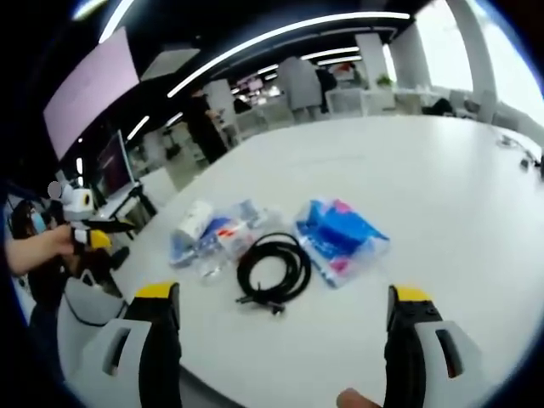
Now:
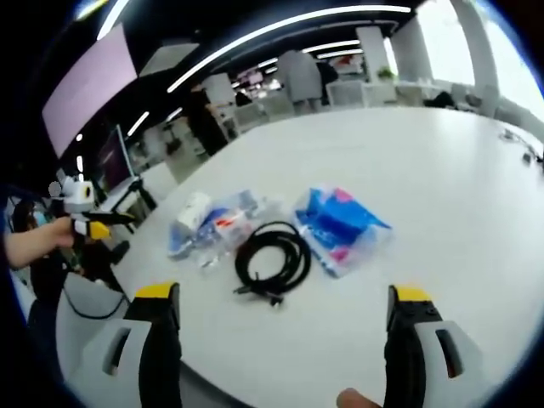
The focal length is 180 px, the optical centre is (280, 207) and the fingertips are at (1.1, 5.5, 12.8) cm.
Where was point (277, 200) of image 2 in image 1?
[278, 211]
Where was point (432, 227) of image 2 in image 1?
[428, 237]
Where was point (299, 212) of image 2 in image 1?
[300, 223]
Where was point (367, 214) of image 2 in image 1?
[365, 225]
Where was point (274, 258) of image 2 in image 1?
[276, 269]
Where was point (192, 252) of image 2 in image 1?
[194, 261]
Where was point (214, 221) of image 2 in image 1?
[216, 231]
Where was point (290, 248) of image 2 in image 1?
[290, 259]
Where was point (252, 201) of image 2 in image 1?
[254, 211]
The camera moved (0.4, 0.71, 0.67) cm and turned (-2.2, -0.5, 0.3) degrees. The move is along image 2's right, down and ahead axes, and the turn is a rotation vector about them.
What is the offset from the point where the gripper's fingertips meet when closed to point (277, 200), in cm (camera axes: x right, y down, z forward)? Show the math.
Same point in image 1: (278, 211)
Lens distortion: small
Without the rotation = (278, 211) rotated by (2.2, 0.5, -0.3) degrees = (280, 204)
Parallax in y = 204 − 200 = 4 px, too small to triangulate
Depth by eye ≈ 30.2 cm
Right of the camera = (x − centre x) × depth ÷ focal length = (277 − 280) × 30.2 ÷ 180 = -0.5 cm
Down from the camera = (y − centre y) × depth ÷ focal length = (200 − 207) × 30.2 ÷ 180 = -1.2 cm
Offset = (right, down, depth) − fingertips = (-0.5, -1.2, 30.2) − (1.1, 5.5, 12.8) = (-1.6, -6.7, 17.4) cm
Between the fingers? no
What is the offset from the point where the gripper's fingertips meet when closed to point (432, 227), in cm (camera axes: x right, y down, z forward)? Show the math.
Same point in image 1: (428, 237)
Lens distortion: too large to triangulate
Depth by eye ≈ 19.3 cm
Right of the camera ≈ 22.1 cm
Down from the camera ≈ 2.9 cm
Offset = (right, down, depth) − fingertips = (22.1, 2.9, 19.3) − (1.1, 5.5, 12.8) = (21.0, -2.6, 6.5) cm
Between the fingers? no
